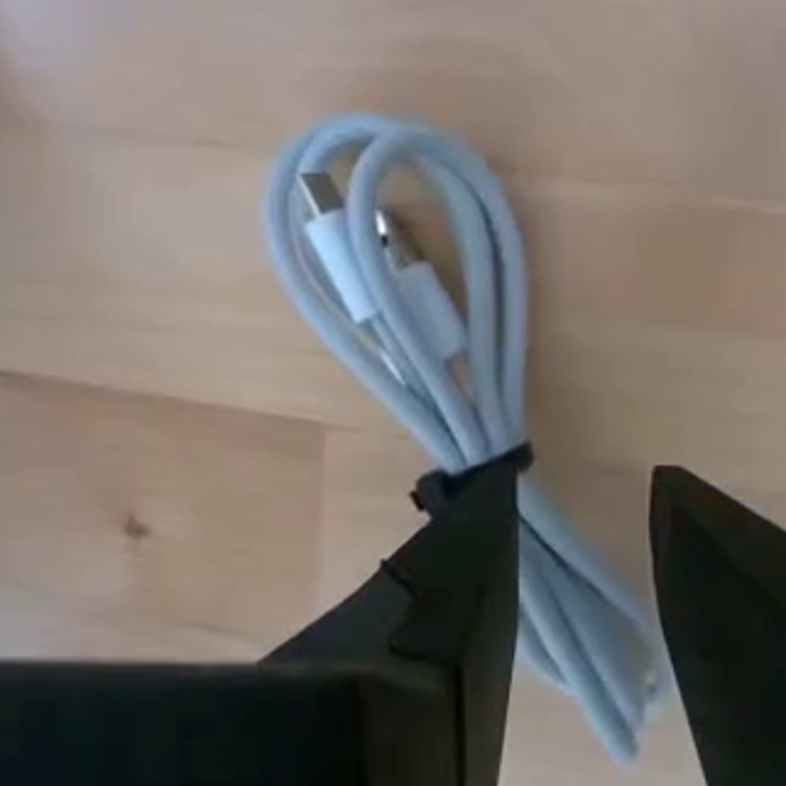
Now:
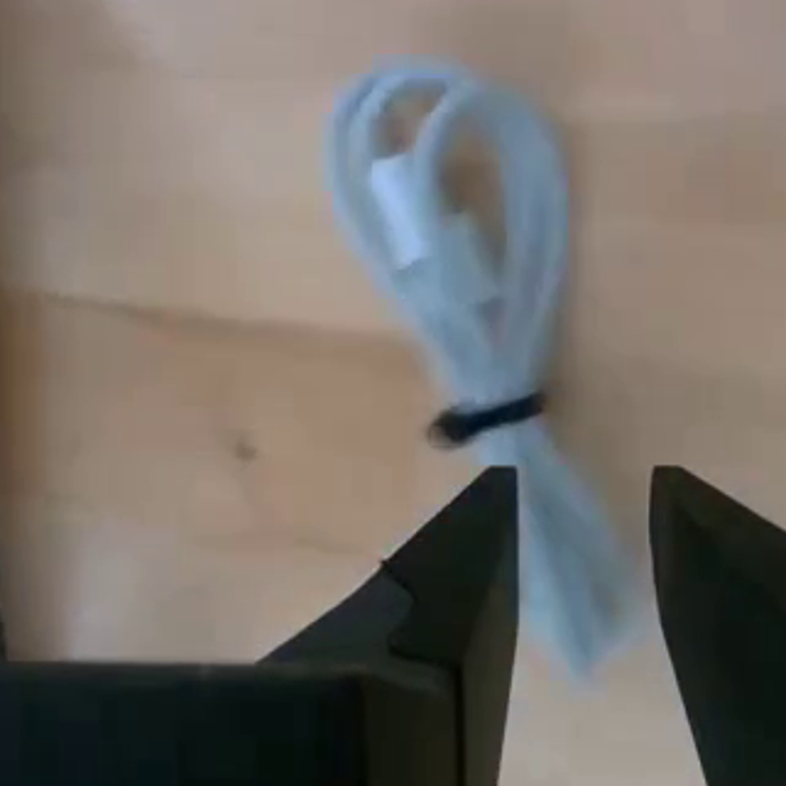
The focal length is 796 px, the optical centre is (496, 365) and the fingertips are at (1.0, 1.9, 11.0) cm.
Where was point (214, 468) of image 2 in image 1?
[103, 546]
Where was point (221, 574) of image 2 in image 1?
[108, 655]
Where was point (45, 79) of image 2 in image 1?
out of view
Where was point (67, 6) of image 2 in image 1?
out of view
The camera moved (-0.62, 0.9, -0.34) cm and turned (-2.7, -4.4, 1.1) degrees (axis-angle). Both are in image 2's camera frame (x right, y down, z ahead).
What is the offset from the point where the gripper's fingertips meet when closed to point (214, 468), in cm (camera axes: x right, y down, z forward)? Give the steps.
In image 1: (103, 546)
Lens distortion: small
Without the rotation = (103, 546) rotated by (2.7, 4.4, -1.1) degrees = (183, 508)
Parallax in y = 508 - 468 = 40 px
Pixels from centre = 508 - 365 = 143 px
Depth = (focal length · move down - pixels from centre · move ahead) / parallax = (796 · 0.9 - 143 · (-0.34)) / 40 = (716.4 - (-48.62)) / 40 = 765.02 / 40 = 19.1 cm
Right of the camera = (x - centre x) · depth / focal length = (214 - 496) · 19.1 / 796 = -6.8 cm
Down from the camera = (y - centre y) · depth / focal length = (468 - 365) · 19.1 / 796 = 2.5 cm
Offset = (right, down, depth) - fingertips = (-6.8, 2.5, 19.1) - (1.0, 1.9, 11.0) = (-7.8, 0.6, 8.1) cm
Is that point where the fingertips would close? no
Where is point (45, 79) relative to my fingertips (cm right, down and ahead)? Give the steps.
In image 1: out of view, so can't triangulate
Estimated depth ≈ 17.9 cm
Right of the camera ≈ -10.3 cm
Down from the camera ≈ -6.5 cm
Offset = (right, down, depth) - fingertips = (-10.3, -6.5, 17.9) - (1.0, 1.9, 11.0) = (-11.3, -8.4, 6.9) cm
Is that point where the fingertips would close? no
